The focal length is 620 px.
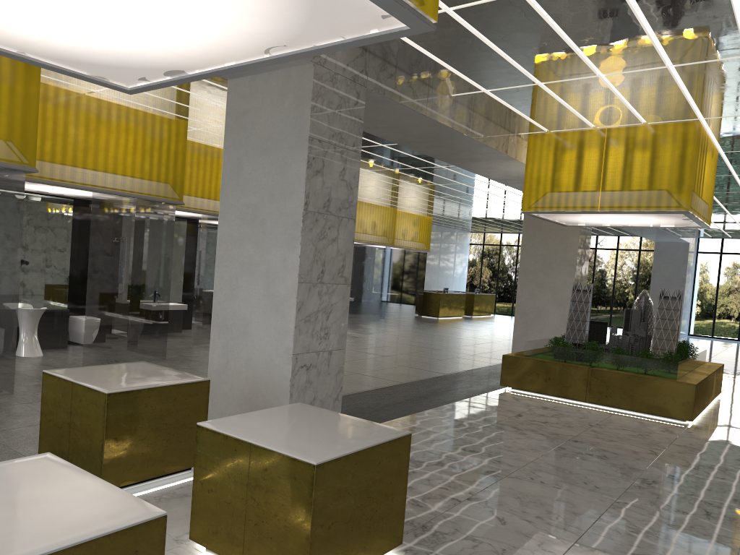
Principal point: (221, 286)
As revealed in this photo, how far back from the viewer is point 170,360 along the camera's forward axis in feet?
50.4

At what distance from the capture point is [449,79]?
10.4 metres

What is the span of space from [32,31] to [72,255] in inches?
488

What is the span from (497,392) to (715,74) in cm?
761

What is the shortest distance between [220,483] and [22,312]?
10.3 m

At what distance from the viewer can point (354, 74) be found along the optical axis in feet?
29.9

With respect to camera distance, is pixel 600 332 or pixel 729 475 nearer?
pixel 729 475

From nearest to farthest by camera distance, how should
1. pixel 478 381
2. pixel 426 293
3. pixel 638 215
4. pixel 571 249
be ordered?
pixel 638 215 < pixel 478 381 < pixel 571 249 < pixel 426 293

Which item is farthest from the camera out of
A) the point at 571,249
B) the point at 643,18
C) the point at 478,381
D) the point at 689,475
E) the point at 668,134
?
the point at 571,249

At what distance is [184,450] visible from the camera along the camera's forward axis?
7.27m

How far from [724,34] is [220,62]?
282 inches

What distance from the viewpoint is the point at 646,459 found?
31.1 feet

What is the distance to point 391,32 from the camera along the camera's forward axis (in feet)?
12.8

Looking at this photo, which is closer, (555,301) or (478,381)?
(478,381)

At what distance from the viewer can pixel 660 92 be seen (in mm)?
10285

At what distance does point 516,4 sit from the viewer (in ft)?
24.2

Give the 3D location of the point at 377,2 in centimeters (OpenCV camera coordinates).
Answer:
(90, -161, 349)

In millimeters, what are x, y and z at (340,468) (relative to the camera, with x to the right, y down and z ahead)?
(941, 1426, 4840)

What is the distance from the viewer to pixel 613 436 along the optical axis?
10796 millimetres

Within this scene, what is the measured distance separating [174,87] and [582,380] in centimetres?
1065

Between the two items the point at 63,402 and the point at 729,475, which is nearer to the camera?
the point at 63,402

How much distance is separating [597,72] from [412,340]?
49.3 feet

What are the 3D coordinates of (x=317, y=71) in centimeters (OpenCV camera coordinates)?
(135, -296, 845)
